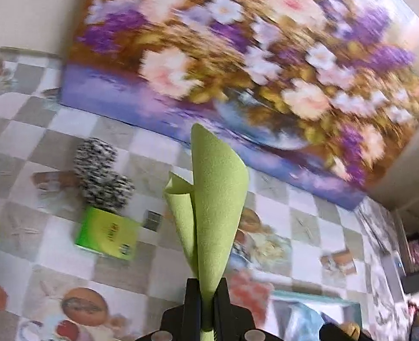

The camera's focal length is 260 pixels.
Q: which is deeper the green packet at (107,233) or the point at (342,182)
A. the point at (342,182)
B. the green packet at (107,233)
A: A.
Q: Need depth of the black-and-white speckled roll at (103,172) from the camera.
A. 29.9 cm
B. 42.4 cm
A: A.
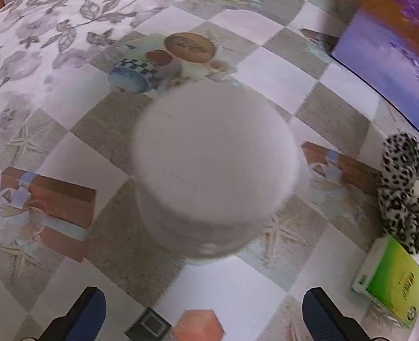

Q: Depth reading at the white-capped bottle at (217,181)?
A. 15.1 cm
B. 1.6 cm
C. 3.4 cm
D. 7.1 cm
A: D.
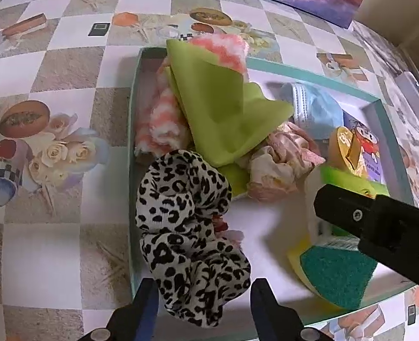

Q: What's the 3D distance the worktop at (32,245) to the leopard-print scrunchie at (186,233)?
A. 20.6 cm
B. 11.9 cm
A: B.
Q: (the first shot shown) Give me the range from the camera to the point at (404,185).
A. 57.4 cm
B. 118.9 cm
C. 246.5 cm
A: A.
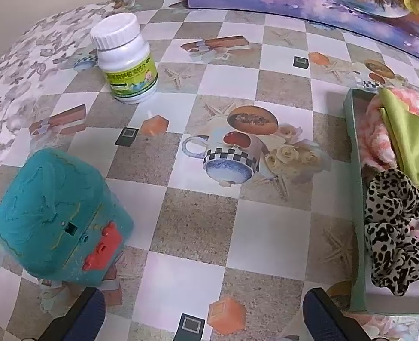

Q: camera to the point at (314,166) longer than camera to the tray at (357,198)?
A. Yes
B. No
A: A.
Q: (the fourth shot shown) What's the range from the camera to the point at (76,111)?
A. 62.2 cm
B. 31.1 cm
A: B.
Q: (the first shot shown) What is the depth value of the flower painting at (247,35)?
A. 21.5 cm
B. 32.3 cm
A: B.
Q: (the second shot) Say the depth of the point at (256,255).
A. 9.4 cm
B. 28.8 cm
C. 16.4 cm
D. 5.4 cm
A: C.
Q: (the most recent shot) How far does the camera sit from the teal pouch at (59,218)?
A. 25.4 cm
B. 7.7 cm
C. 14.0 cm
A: C.
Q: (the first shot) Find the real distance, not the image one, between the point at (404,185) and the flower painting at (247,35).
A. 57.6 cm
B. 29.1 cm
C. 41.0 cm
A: A.
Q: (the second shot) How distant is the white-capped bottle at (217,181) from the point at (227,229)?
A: 1.3 cm
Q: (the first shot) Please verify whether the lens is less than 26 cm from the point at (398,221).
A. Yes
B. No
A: B.
